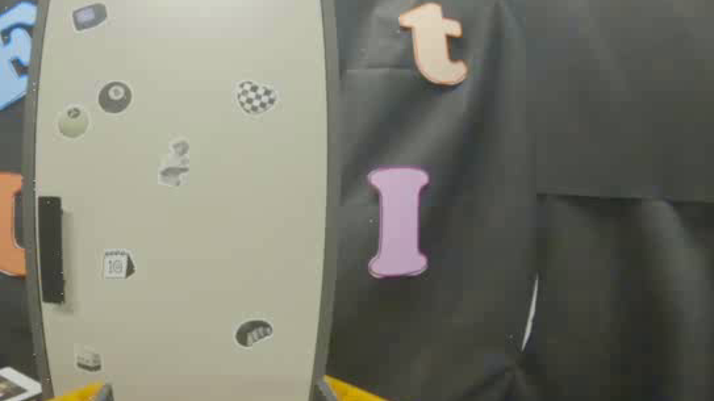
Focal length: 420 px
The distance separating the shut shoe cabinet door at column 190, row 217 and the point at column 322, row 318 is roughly 7.4 inches.
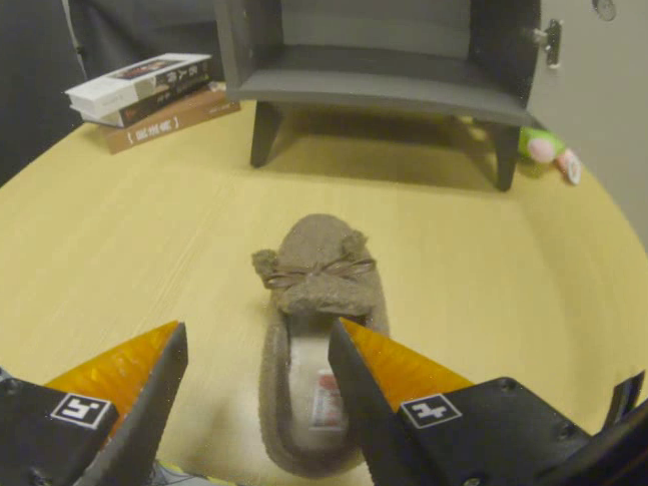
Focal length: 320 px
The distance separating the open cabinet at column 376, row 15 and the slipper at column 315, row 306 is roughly 21.5 inches.
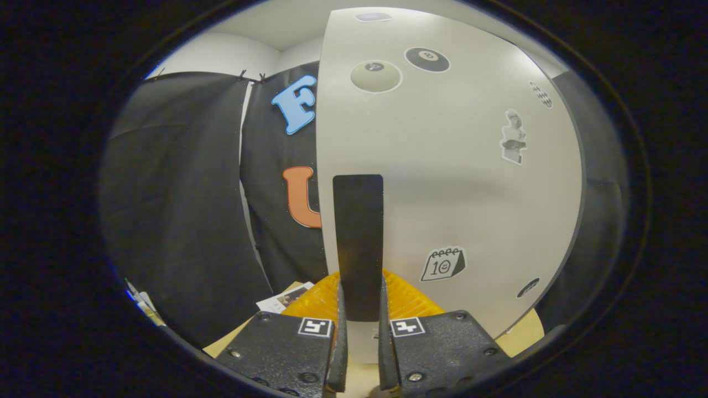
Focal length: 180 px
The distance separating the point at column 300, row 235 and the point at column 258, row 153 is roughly 20.7 inches.
